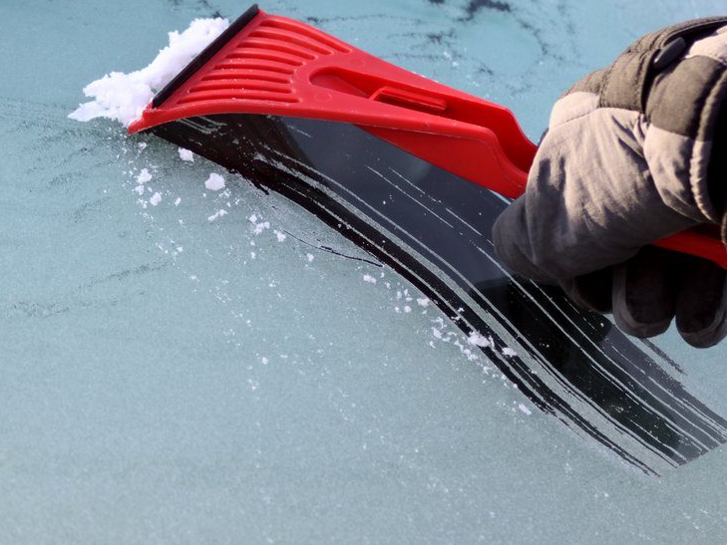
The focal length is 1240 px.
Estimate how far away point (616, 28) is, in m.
0.569
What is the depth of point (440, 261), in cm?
46.7
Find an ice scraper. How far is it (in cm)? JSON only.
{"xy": [368, 105], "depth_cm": 46.7}
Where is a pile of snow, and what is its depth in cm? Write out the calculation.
Position in the image: (147, 80)
Endpoints: (83, 122), (224, 20)
Apparent span = √((224 − 83)² + (122 − 20)²) = 174 px
Actual span ≈ 7.0 cm
Depth = focal length × actual span ÷ apparent span = 1240 × 7.0 ÷ 174 = 49.9 cm
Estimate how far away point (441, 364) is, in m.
0.444
